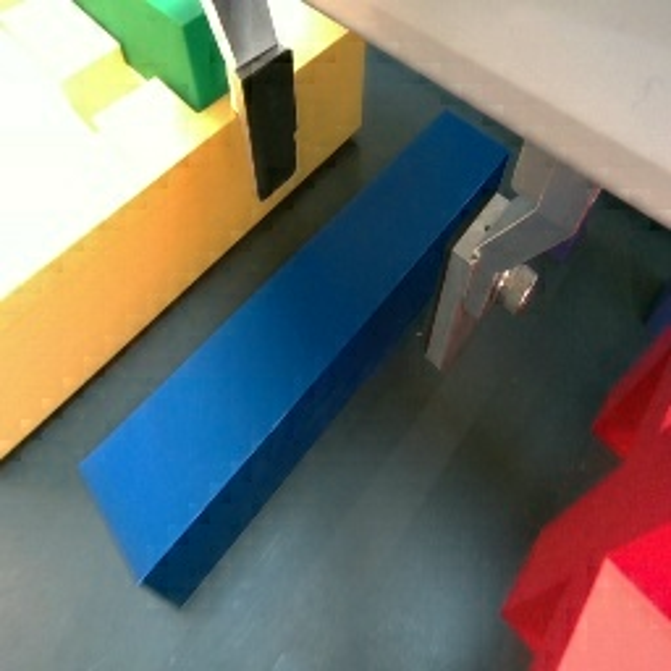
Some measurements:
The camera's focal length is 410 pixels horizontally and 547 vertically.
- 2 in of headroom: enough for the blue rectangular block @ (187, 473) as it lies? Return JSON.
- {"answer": true}
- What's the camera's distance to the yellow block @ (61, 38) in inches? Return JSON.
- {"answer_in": 8}
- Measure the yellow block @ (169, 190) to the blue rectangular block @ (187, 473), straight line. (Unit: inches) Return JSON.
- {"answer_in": 4}
